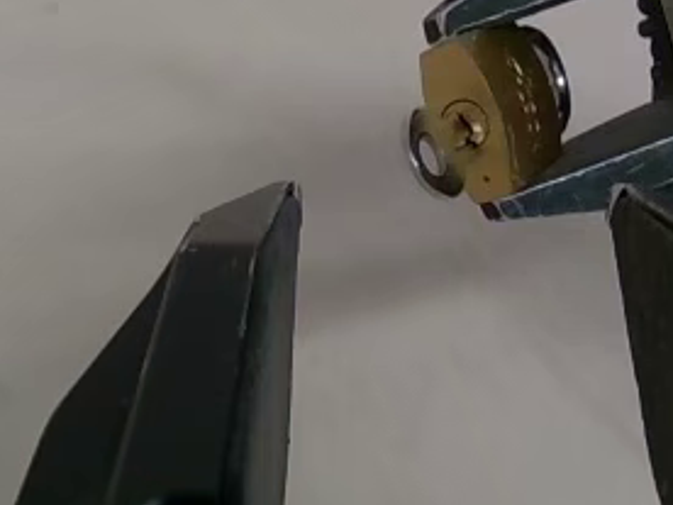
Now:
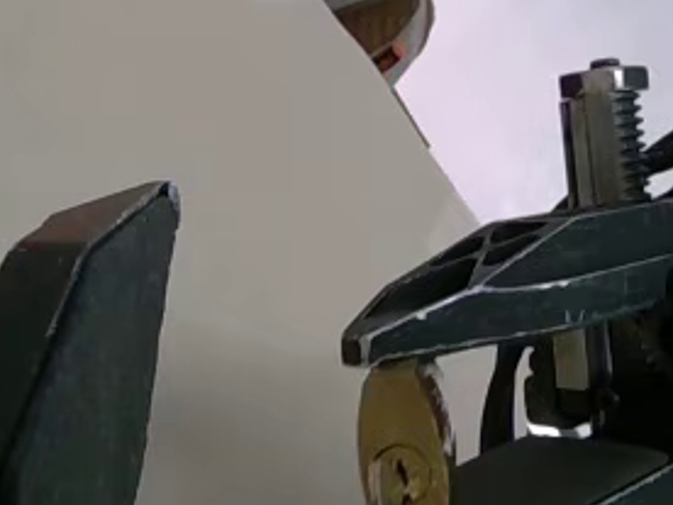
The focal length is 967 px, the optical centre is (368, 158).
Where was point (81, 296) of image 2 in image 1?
on the gripper
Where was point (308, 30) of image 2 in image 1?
out of view
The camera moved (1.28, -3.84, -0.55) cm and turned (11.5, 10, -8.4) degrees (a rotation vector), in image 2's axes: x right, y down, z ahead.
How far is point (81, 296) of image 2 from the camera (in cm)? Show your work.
In image 1: it moves with the camera, so can't triangulate
Depth: about 7.4 cm
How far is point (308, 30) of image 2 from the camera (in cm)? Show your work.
In image 1: out of view, so can't triangulate
Depth: about 65.9 cm
